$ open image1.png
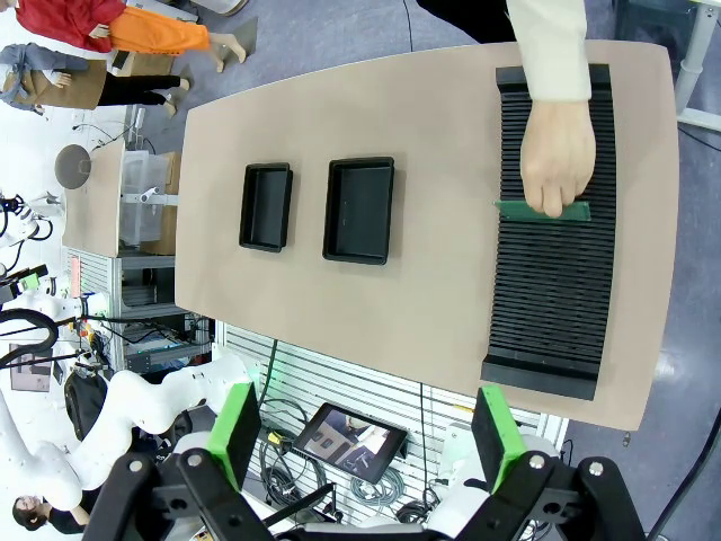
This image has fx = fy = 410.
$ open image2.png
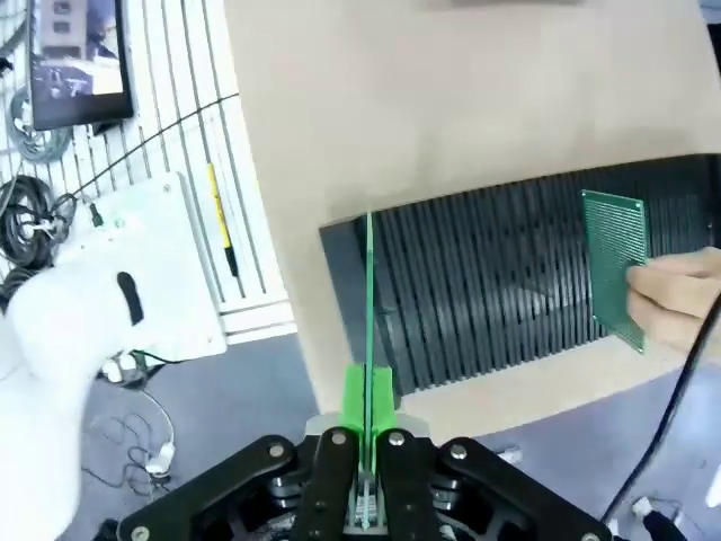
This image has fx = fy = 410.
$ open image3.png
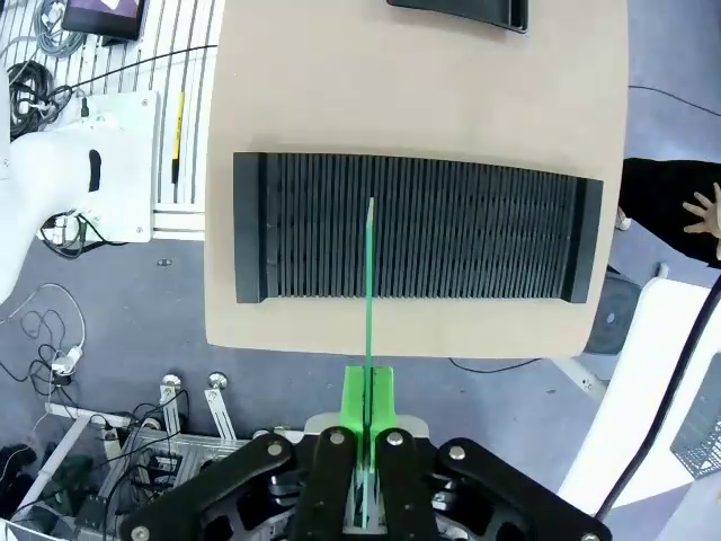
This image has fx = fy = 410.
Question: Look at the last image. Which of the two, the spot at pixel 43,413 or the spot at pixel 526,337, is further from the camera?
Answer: The spot at pixel 43,413.

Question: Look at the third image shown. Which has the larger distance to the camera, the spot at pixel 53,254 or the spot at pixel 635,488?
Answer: The spot at pixel 53,254.

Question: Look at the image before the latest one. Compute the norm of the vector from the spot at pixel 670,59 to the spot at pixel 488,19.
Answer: 24.7 cm.

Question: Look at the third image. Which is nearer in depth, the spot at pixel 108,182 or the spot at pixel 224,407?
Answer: The spot at pixel 108,182.

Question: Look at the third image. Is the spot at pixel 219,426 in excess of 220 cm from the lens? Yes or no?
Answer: No.

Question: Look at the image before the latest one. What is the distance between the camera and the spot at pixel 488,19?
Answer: 31.9 cm.

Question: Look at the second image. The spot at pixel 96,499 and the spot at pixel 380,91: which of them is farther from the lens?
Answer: The spot at pixel 96,499.

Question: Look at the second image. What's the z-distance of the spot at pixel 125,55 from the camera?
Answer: 43.4 cm.

